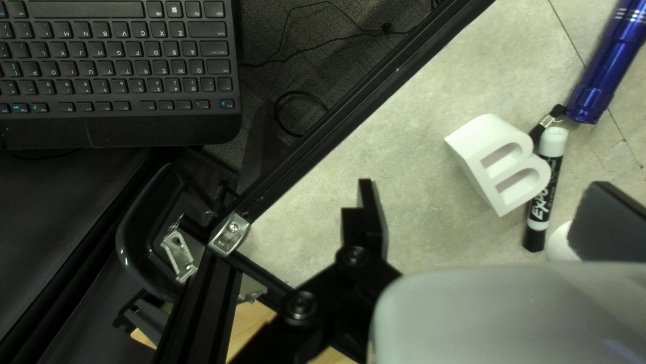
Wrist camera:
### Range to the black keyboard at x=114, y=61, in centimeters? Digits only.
39.8

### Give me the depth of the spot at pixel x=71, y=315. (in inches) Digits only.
21.4

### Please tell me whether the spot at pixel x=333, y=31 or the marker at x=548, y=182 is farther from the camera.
spot at pixel x=333, y=31

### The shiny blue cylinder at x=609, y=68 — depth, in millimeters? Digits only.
252

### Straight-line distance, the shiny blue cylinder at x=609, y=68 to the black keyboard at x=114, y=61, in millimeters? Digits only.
458

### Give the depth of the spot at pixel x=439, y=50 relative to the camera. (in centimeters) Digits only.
25.4

